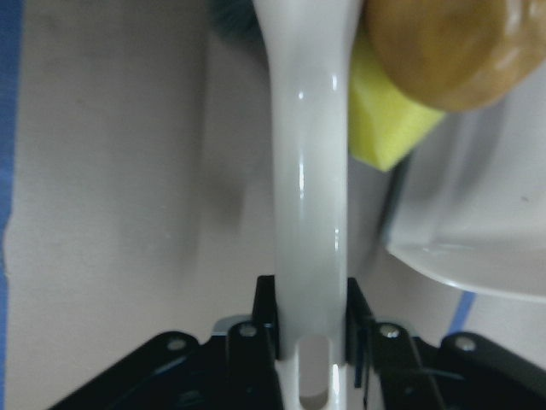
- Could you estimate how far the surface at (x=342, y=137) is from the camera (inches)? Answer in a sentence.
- The depth of the surface at (x=342, y=137) is 4.9in.
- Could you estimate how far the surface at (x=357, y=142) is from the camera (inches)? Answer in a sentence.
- The depth of the surface at (x=357, y=142) is 6.3in.
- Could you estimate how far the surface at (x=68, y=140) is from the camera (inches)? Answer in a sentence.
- The depth of the surface at (x=68, y=140) is 6.0in.
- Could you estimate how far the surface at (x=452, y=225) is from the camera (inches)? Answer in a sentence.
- The depth of the surface at (x=452, y=225) is 8.3in.
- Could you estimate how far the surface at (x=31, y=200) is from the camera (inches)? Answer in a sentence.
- The depth of the surface at (x=31, y=200) is 6.1in.
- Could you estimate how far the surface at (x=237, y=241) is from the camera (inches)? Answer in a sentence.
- The depth of the surface at (x=237, y=241) is 7.2in.
